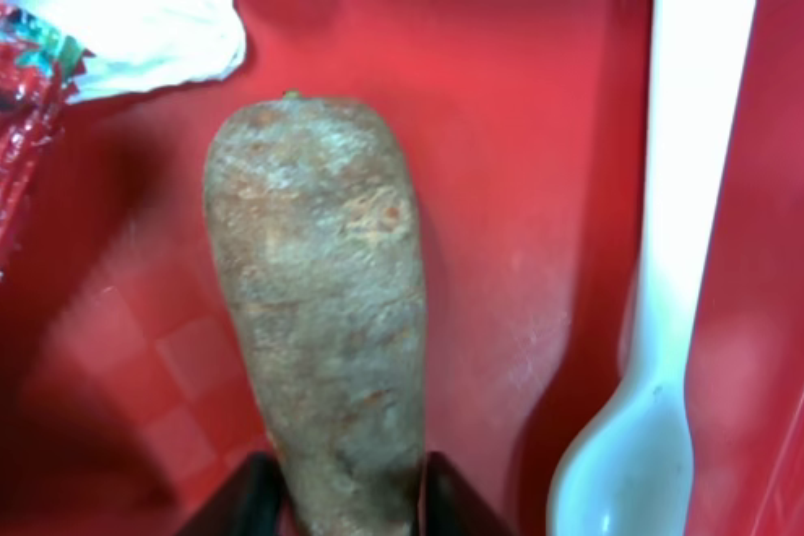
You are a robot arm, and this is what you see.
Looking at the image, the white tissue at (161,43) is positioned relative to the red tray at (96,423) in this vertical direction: up.
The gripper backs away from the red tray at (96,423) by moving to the right.
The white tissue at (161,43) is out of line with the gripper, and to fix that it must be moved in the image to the right.
